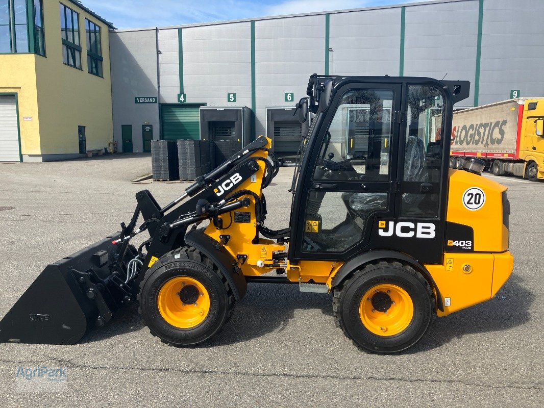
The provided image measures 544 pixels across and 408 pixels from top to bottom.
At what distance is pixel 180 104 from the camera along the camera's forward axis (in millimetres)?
32969

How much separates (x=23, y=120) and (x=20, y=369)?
24.4 metres

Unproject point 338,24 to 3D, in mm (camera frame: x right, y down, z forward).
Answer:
(4837, -13167, 30328)

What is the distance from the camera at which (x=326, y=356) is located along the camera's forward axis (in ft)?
12.2

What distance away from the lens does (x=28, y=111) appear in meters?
23.7

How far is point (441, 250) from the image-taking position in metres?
3.82

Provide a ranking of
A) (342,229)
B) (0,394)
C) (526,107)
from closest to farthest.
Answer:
(0,394) < (342,229) < (526,107)

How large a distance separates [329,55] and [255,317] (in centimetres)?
2932

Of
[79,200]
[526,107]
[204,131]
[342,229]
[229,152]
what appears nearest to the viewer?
[342,229]

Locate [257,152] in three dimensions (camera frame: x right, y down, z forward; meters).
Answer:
(-0.14, -0.53, 4.25)

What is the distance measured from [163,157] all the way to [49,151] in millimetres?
10099

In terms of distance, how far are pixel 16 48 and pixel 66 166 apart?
720cm

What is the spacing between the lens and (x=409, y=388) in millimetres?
3221

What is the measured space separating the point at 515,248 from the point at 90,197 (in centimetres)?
1235

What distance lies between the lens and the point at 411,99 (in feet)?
12.0

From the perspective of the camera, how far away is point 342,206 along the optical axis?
3.95 m

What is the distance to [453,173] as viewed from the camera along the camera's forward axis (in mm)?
3928

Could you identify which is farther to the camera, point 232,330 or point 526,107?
point 526,107

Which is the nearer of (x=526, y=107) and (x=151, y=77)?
(x=526, y=107)

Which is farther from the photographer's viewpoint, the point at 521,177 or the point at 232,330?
the point at 521,177

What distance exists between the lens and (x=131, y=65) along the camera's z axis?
32.8 m

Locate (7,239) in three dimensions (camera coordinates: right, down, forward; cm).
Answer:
(-514, 69, 805)

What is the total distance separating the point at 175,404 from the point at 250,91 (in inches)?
1208
